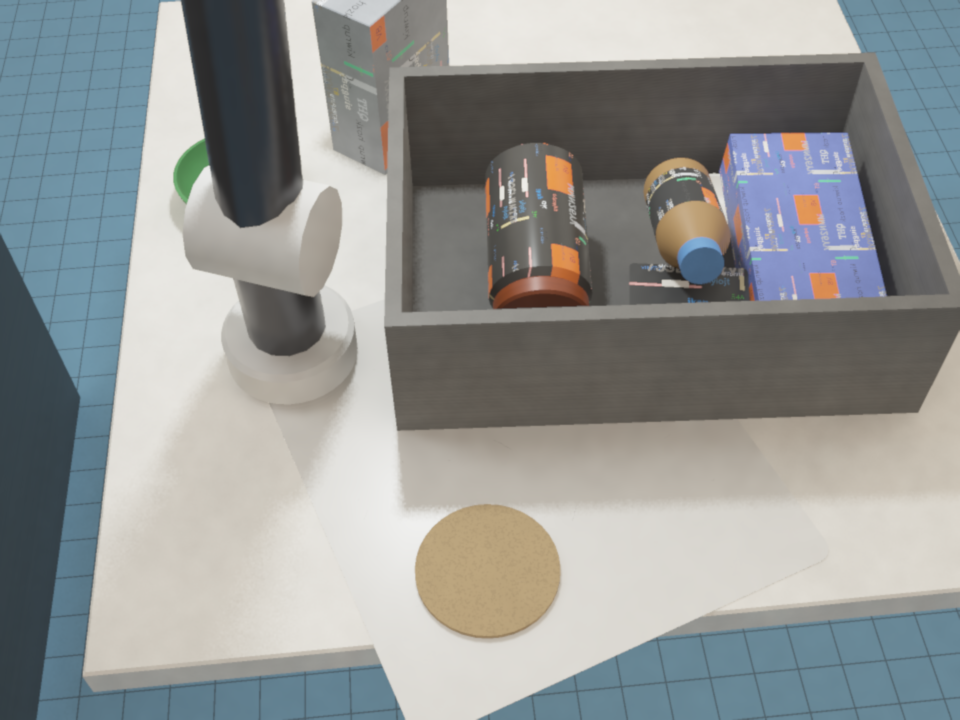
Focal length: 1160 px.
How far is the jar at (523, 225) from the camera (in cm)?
84.4
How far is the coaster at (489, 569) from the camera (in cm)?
77.3
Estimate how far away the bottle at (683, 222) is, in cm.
80.1
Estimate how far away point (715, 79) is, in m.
0.913
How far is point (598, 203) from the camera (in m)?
0.978
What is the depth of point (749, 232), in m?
0.845
